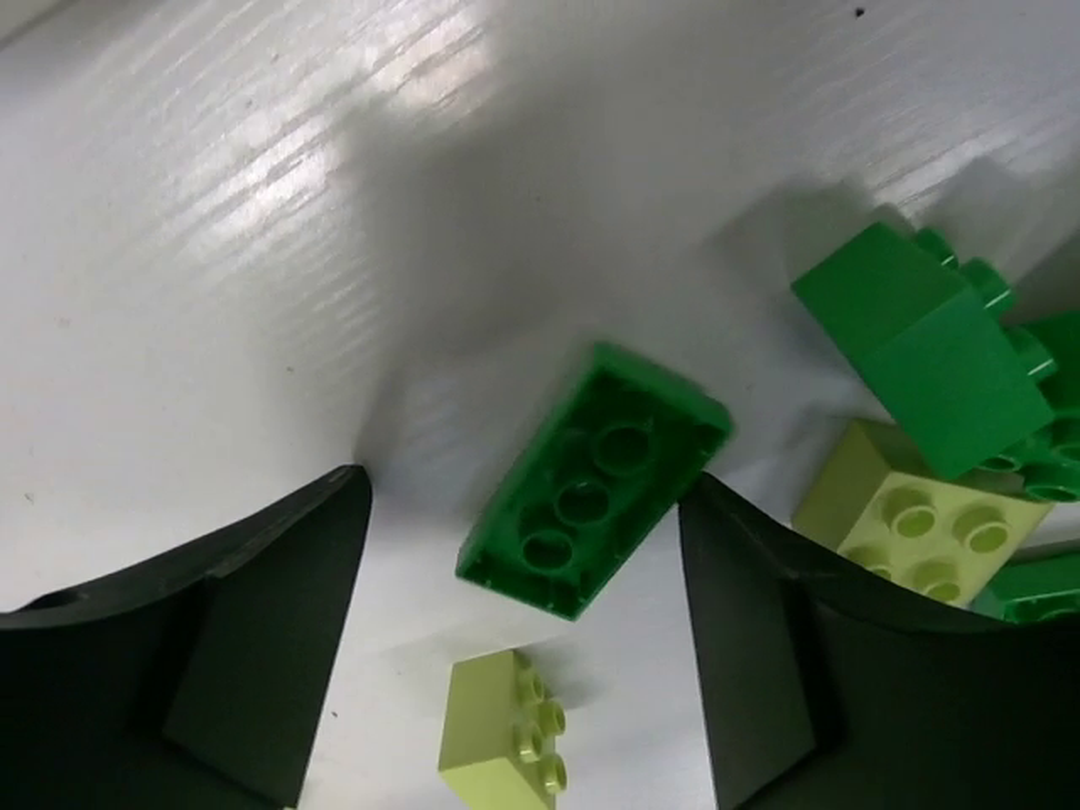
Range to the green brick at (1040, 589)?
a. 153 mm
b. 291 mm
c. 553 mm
a.
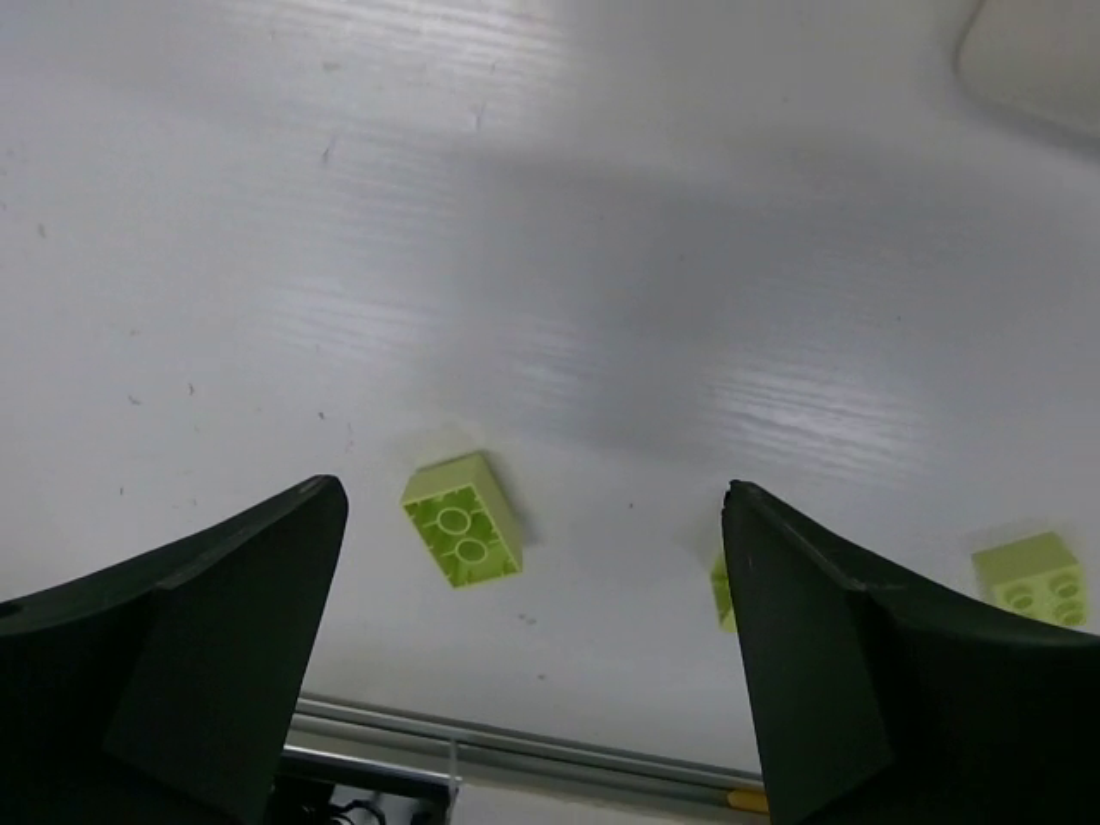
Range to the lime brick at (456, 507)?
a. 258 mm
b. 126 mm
a.
